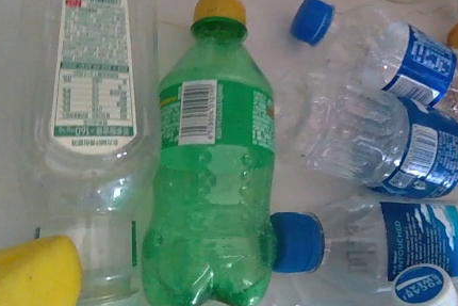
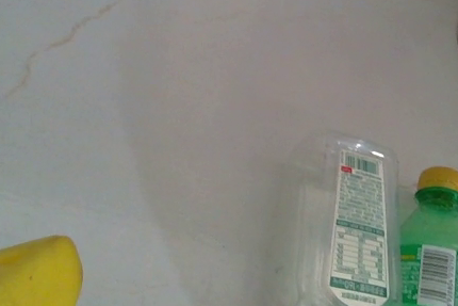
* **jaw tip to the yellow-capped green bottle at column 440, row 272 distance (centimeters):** 15.0
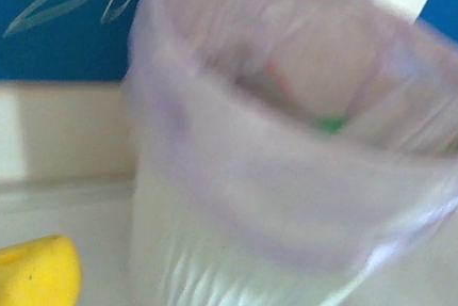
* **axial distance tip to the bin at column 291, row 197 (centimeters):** 9.8
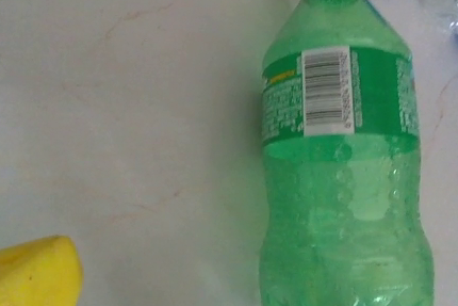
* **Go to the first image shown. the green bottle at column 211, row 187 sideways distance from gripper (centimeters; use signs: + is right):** -3.3
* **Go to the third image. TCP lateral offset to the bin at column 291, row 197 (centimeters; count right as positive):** +0.3
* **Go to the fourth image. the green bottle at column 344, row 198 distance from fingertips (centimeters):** 4.1
